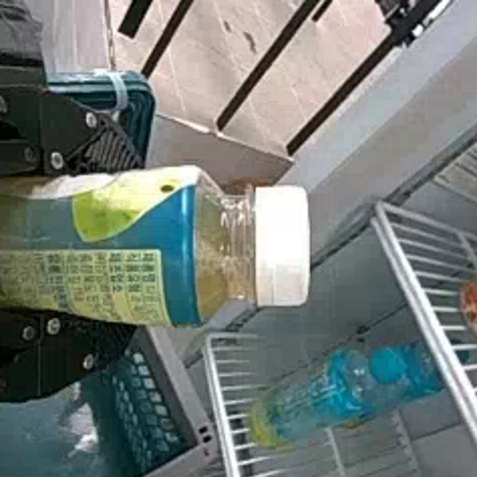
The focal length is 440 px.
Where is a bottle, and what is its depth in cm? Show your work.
Pixel: (131, 246)
Opposite edges: (112, 176), (112, 321)
Span in pixels = 321 - 176 = 145 px
Physical span ≈ 4.5 cm
Depth = focal length · physical span / span in pixels = 440 · 4.5 / 145 = 13.7 cm
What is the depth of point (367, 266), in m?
0.537
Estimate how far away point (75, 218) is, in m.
0.129
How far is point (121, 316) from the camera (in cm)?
13.6
